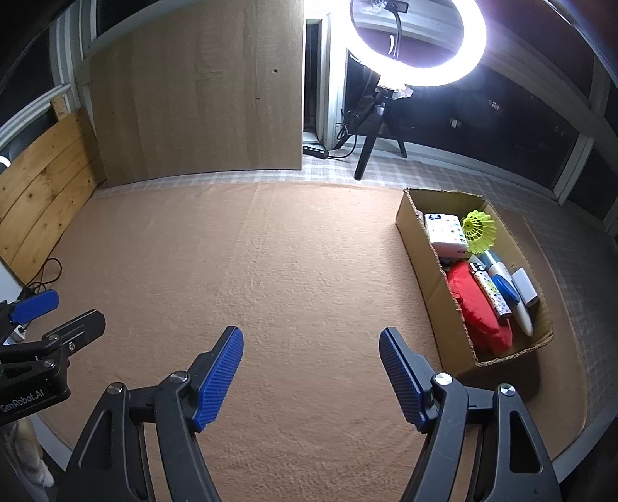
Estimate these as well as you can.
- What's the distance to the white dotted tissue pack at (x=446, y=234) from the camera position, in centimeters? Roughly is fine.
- From the viewpoint of this photo, the white dotted tissue pack at (x=446, y=234) is 28 centimeters away.
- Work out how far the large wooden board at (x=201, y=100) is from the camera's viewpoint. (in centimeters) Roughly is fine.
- From the lens, the large wooden board at (x=201, y=100) is about 35 centimeters away.
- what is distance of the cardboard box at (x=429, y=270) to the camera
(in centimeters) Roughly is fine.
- The z-distance from the camera to the cardboard box at (x=429, y=270) is 26 centimeters.
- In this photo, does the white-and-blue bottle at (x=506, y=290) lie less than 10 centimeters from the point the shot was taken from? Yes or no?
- No.
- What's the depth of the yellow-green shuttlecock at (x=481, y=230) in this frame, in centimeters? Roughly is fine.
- The distance between the lens and the yellow-green shuttlecock at (x=481, y=230) is 28 centimeters.
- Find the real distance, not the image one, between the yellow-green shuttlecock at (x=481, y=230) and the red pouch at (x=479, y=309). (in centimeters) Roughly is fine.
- The distance of the yellow-green shuttlecock at (x=481, y=230) from the red pouch at (x=479, y=309) is about 15 centimeters.
